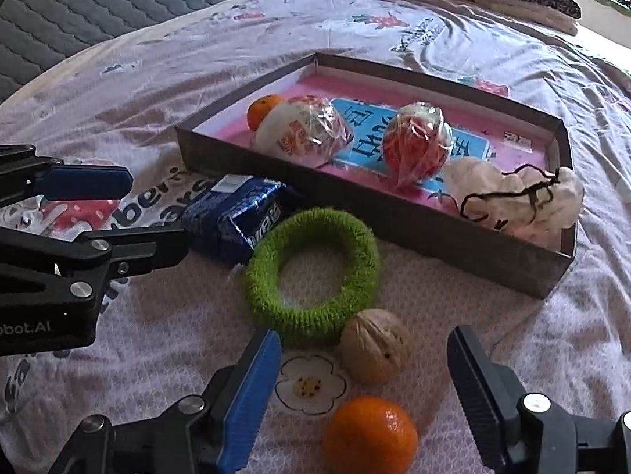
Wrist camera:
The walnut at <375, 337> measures 0.031 metres across.
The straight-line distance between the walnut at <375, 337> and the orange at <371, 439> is 0.043 metres.
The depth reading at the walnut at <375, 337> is 0.145 metres.
